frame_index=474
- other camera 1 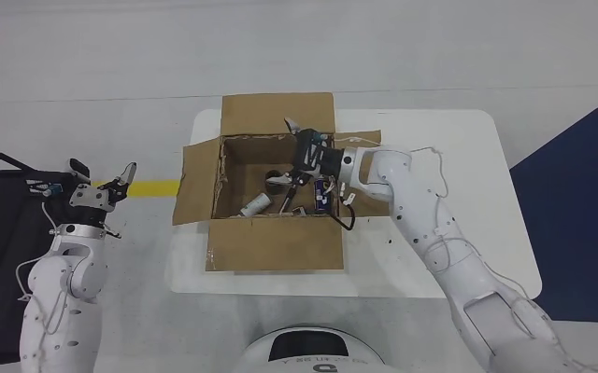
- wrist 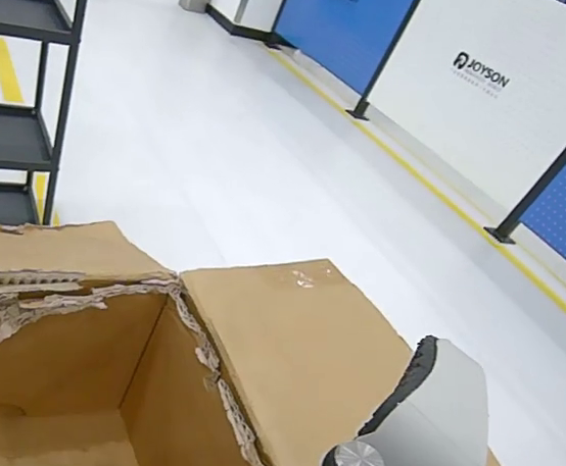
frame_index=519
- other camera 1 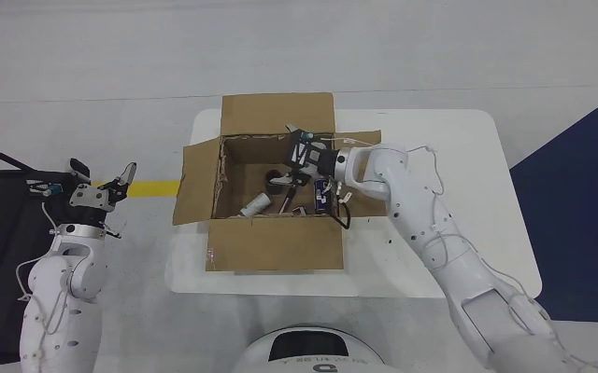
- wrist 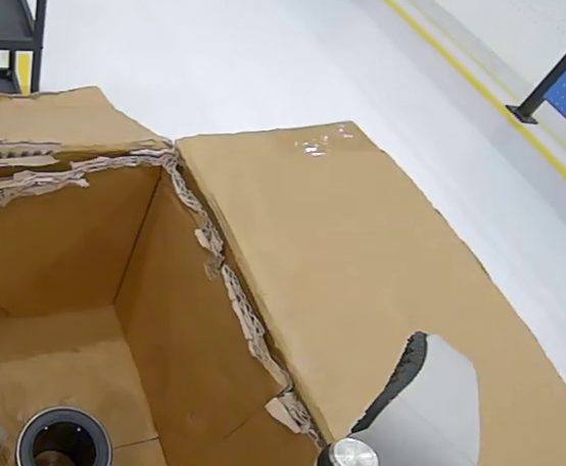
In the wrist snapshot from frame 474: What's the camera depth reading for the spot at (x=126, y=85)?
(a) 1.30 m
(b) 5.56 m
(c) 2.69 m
c
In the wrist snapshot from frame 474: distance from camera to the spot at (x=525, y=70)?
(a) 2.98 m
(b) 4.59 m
a
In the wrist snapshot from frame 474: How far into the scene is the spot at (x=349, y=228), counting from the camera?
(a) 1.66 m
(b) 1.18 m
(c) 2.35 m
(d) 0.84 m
c
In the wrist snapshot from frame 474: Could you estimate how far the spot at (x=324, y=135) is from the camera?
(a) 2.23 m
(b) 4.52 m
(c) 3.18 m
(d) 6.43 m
c
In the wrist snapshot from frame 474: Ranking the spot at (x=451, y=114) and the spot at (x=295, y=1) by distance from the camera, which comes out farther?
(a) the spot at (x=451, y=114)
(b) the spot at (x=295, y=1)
b
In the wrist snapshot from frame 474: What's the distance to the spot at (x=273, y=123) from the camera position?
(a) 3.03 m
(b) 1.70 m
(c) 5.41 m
a
